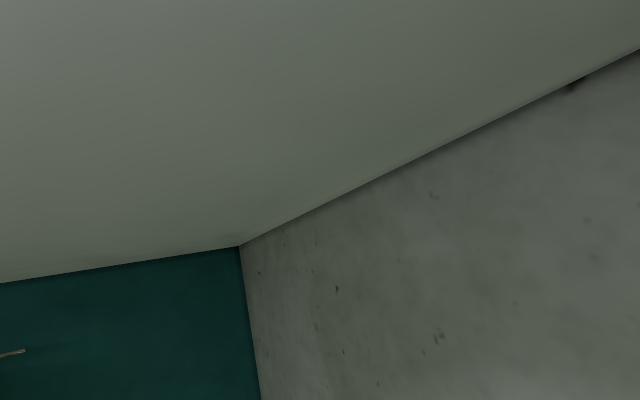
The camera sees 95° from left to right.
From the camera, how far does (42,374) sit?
146.2 centimetres

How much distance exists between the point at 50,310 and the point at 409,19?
210.0 cm

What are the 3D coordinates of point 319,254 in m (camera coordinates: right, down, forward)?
(-0.002, 0.220, 1.182)

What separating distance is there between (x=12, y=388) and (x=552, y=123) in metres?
2.319

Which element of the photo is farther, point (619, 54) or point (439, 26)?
point (619, 54)

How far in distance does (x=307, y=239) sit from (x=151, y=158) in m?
0.873

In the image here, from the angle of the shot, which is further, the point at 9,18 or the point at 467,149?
the point at 467,149

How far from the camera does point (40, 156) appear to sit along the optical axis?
369 mm

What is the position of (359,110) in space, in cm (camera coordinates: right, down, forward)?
(5.7, -12.9, 42.3)

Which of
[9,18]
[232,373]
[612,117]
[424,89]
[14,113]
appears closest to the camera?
[9,18]

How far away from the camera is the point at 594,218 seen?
0.467m

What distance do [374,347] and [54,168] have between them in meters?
0.919

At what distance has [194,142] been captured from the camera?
1.367ft

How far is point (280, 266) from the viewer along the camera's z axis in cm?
151.7

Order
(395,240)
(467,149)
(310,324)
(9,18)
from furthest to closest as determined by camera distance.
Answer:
(310,324)
(395,240)
(467,149)
(9,18)

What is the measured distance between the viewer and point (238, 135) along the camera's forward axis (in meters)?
0.423

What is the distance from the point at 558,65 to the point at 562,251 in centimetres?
30.5

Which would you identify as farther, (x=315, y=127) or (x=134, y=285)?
(x=134, y=285)

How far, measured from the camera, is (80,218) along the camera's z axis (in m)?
0.665

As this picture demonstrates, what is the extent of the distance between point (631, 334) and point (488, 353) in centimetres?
25.0

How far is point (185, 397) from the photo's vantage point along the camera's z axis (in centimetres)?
172.9

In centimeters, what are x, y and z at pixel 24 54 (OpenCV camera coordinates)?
(-22.4, -11.0, 22.2)

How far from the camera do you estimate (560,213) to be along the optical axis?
0.503 metres
